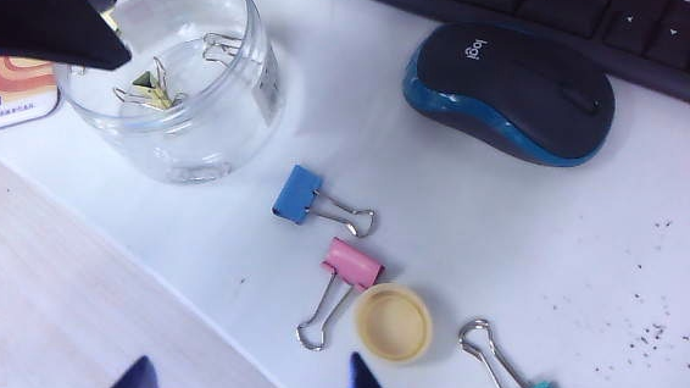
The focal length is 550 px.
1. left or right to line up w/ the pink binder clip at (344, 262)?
right
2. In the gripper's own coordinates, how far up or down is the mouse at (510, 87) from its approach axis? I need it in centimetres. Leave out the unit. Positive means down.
2.6
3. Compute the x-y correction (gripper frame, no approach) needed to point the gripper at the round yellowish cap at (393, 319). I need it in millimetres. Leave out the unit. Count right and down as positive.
44, 109
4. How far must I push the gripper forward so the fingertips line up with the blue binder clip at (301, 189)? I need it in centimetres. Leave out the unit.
15.9
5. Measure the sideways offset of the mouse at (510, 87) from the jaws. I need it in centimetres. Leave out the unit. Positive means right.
9.7
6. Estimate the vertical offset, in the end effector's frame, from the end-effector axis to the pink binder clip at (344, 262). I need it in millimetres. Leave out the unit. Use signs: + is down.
96
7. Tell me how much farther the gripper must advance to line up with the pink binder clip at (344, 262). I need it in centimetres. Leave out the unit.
12.6
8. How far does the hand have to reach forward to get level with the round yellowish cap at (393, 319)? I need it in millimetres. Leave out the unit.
105
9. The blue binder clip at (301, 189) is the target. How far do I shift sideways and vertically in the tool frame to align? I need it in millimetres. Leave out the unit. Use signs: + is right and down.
3, 79
